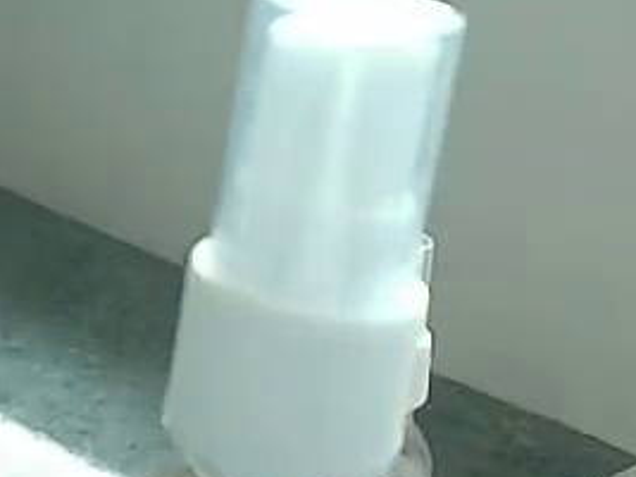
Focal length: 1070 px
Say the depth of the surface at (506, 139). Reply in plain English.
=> I'd say 17 inches.
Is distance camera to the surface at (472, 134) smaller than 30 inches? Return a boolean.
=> True
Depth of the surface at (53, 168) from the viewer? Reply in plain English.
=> The depth is 21 inches.
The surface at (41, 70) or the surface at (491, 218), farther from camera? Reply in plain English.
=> The surface at (41, 70) is deeper.
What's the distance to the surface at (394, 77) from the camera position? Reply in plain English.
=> 3 inches from the camera.
